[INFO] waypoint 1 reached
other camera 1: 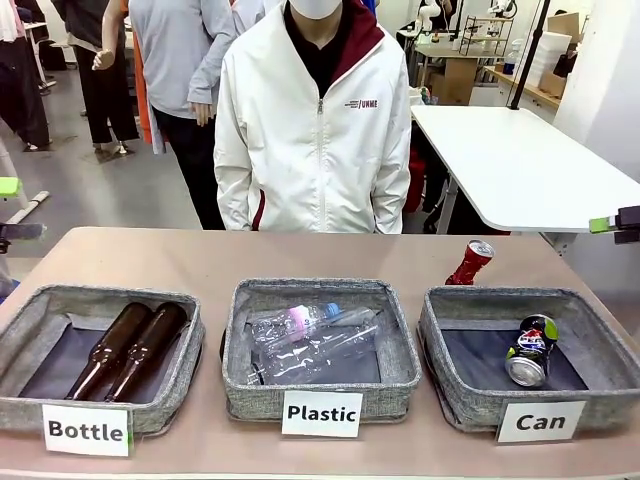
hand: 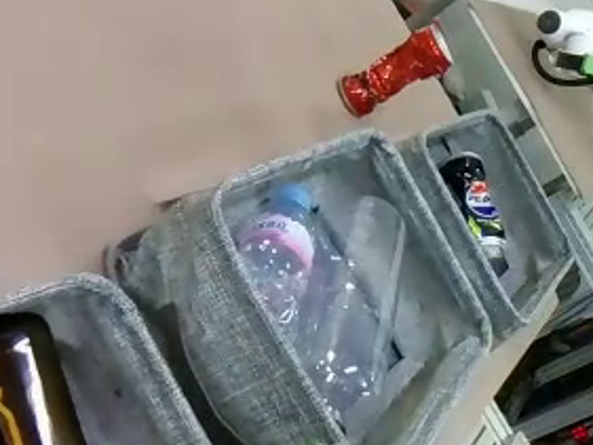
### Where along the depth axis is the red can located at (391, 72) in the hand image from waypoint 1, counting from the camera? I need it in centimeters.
81.6 cm.

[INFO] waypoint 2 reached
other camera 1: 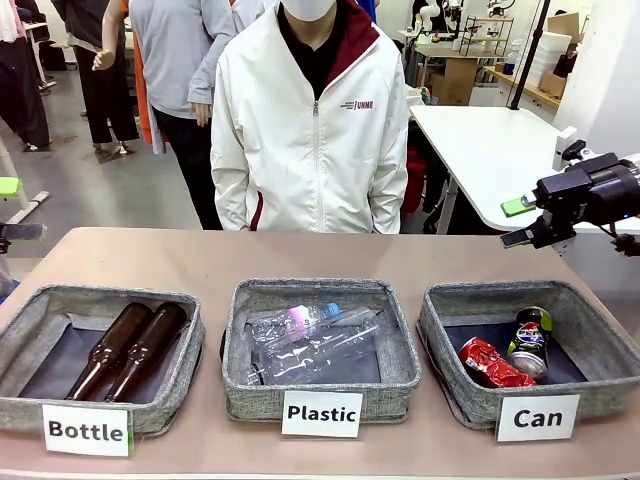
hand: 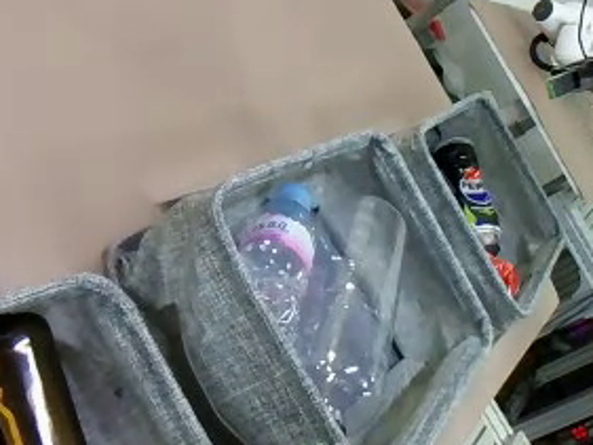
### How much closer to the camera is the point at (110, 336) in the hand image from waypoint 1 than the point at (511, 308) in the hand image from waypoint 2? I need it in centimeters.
30.7 cm.

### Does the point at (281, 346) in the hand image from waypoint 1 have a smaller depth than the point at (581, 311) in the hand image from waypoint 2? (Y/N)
Y.

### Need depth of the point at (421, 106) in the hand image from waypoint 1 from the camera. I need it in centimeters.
101.0 cm.

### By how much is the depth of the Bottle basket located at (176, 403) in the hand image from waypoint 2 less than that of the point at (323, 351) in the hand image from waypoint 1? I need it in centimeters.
21.5 cm.

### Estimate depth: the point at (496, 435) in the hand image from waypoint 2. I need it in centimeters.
103.6 cm.

